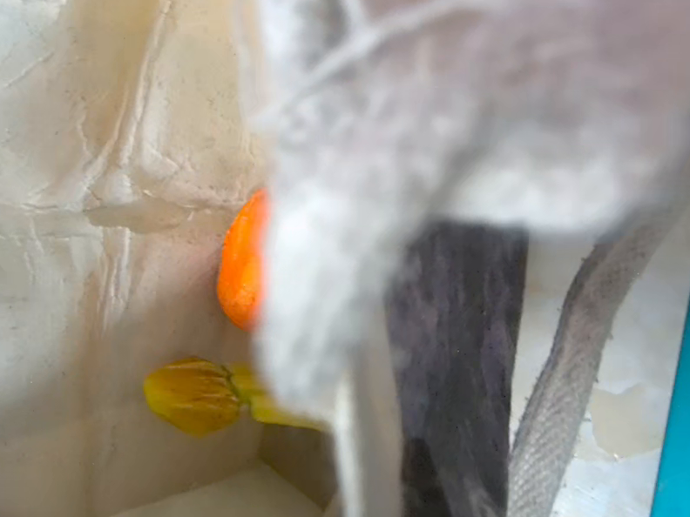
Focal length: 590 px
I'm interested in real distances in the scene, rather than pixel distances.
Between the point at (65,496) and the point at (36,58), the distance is 7 in.
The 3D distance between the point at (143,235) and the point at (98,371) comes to 2 in.
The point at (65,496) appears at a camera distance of 11 in.
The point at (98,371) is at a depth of 11 in.
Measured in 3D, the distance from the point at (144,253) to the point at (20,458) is 3 in.
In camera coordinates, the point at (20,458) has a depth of 10 in.
